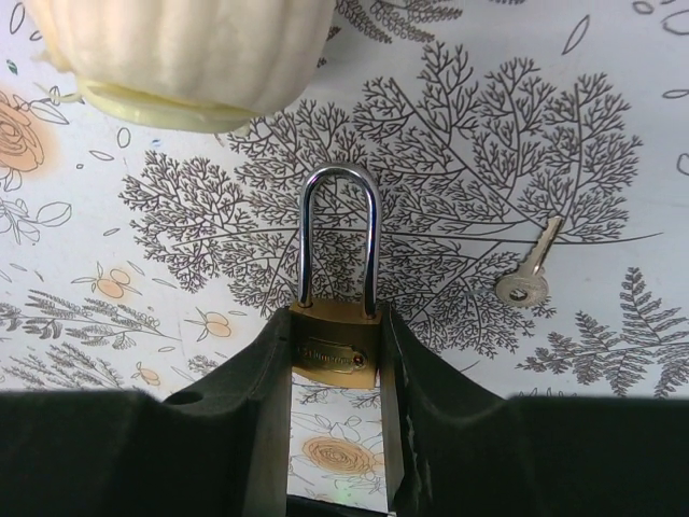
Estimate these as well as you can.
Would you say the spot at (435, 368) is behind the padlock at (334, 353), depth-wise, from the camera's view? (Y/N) N
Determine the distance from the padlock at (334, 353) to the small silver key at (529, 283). The padlock at (334, 353) and the small silver key at (529, 283) are 64 millimeters apart.
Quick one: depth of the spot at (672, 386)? Seen from the camera, the spot at (672, 386) lies at a depth of 144 millimeters.
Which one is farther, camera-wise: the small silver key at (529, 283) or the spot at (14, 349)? Of the two, the small silver key at (529, 283) and the spot at (14, 349), the farther is the spot at (14, 349).
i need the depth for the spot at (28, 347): The distance between the lens and the spot at (28, 347) is 222 millimeters.
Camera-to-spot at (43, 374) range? The image puts the spot at (43, 374) at a depth of 238 millimeters.
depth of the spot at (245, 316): The depth of the spot at (245, 316) is 167 millimeters.
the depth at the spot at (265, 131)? From the viewpoint of this photo, the spot at (265, 131) is 115 millimeters away.
